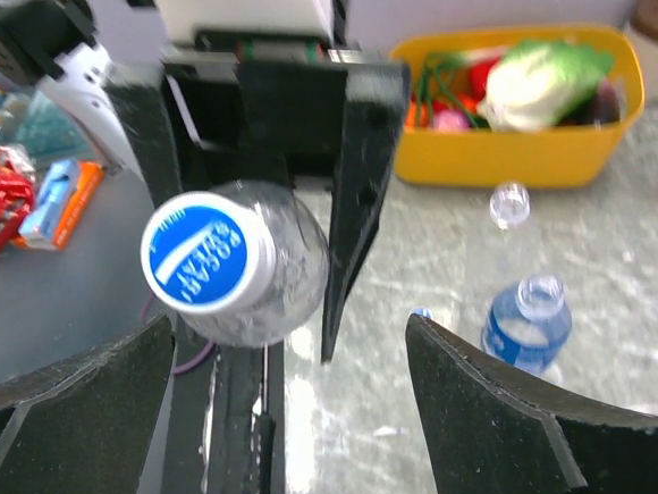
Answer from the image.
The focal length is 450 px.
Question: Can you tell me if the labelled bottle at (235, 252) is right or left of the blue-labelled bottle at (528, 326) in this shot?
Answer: Left

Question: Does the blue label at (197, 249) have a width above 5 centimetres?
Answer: No

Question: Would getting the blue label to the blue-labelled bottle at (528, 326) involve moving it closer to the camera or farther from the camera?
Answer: Farther

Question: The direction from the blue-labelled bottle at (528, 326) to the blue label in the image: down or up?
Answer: Up

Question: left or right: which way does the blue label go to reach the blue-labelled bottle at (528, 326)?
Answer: Right

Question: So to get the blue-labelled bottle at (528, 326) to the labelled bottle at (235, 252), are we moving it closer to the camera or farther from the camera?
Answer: Closer

